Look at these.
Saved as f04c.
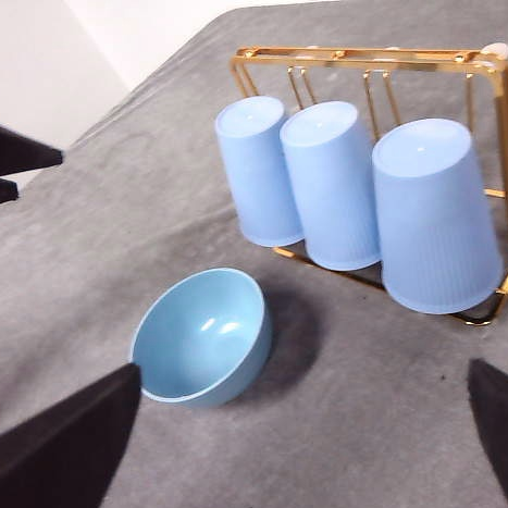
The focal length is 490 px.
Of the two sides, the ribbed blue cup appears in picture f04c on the right.
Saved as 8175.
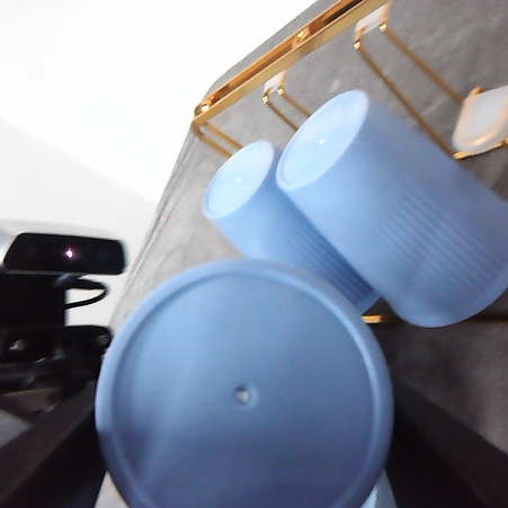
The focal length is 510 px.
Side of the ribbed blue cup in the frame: right.
